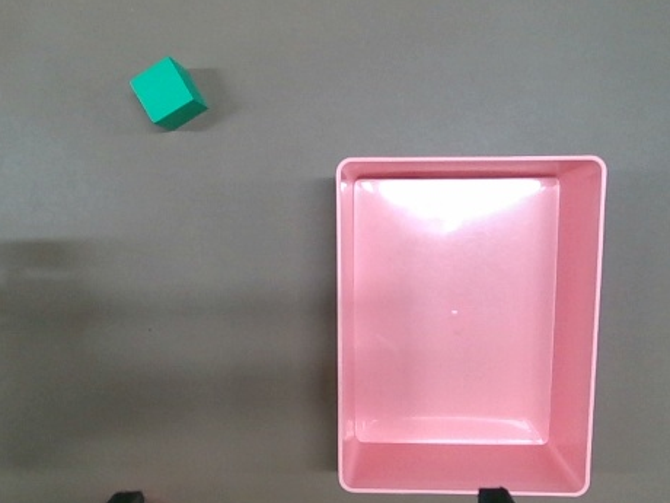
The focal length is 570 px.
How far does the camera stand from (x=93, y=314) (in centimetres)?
65.5

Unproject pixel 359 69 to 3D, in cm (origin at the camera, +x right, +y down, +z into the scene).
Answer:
(2.6, -19.2, 61.0)

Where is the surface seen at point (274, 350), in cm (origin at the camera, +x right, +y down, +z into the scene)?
(-6.8, 11.3, 63.8)

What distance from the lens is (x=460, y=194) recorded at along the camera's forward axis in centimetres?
60.7

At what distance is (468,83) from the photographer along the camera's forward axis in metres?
0.600

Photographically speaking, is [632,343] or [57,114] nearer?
[632,343]

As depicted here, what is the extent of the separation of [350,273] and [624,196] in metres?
0.302

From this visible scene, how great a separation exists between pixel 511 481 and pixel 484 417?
9.1cm

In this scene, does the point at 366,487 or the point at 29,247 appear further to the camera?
the point at 29,247

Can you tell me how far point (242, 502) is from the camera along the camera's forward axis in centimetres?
65.4

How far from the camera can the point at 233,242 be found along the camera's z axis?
0.634m

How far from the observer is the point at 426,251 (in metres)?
0.615

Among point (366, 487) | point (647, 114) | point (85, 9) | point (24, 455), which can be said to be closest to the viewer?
point (366, 487)

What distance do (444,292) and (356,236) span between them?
11.5cm

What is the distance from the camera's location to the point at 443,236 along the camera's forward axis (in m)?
0.612

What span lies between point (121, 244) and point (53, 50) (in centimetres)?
22.2

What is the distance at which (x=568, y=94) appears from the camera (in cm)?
59.2

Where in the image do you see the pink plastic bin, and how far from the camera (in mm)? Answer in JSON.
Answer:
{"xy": [578, 318], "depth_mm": 546}
